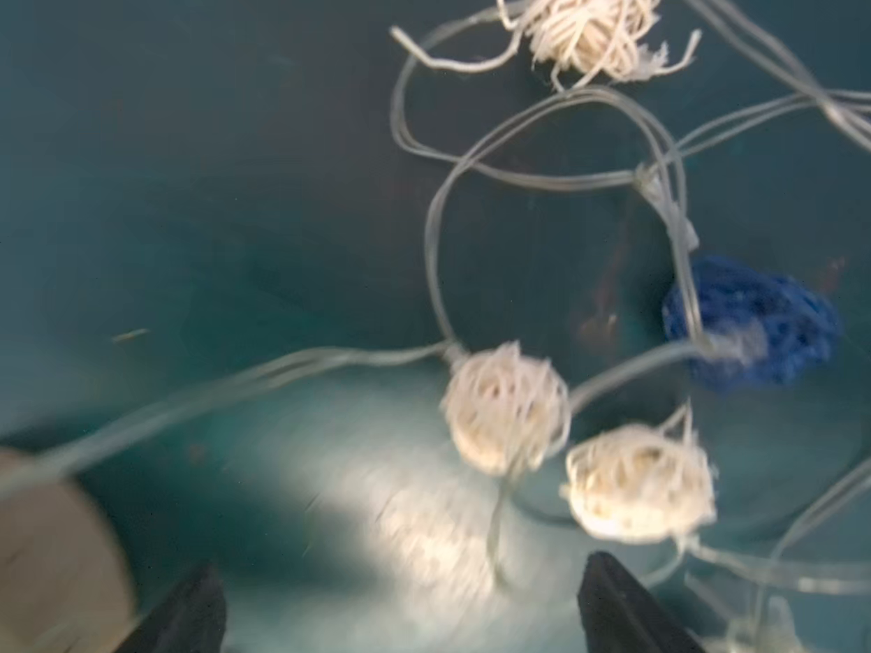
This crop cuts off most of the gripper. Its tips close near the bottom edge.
[INFO] wrist-cam vertical offset from the gripper axis to the blue ball at [742, 296]: Up: 0.041m.
[INFO] gripper lateral delta to the blue ball at [742, 296]: Right: 0.084m.
